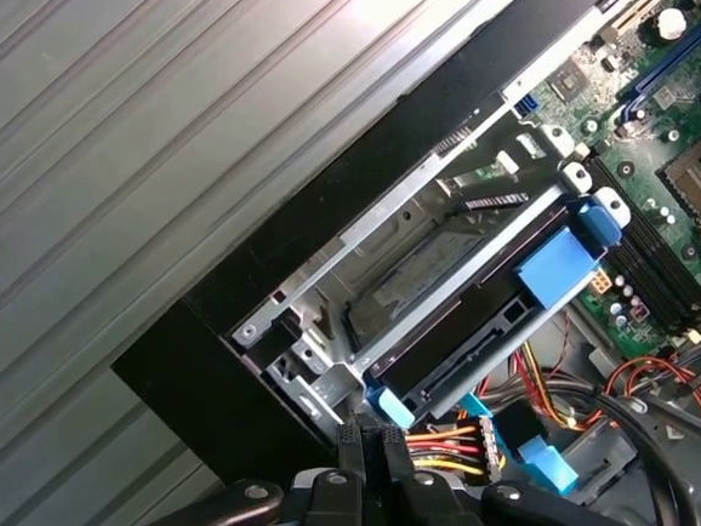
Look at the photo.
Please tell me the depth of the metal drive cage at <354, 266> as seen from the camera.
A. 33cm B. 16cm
A
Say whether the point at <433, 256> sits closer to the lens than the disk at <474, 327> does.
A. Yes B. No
B
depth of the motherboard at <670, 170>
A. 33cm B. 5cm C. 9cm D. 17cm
A
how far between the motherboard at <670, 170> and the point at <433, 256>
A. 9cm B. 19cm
B
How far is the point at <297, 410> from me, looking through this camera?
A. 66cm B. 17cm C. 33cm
B
